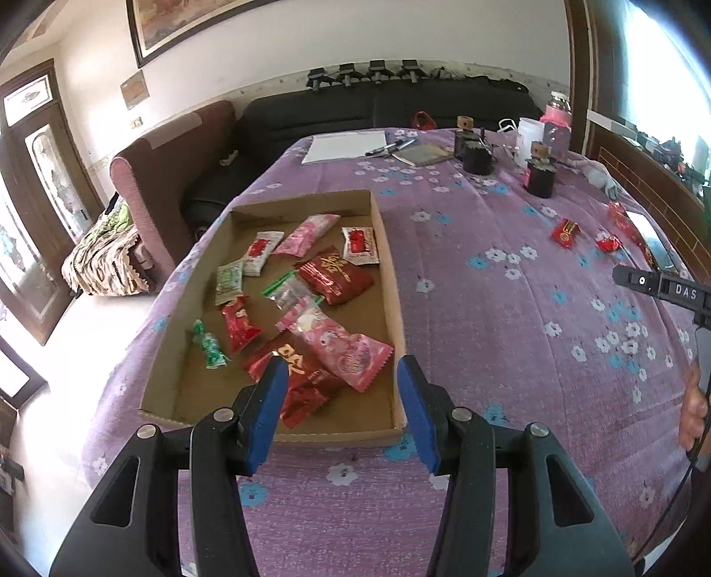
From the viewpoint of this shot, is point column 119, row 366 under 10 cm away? no
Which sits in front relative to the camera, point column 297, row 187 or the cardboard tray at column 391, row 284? the cardboard tray at column 391, row 284
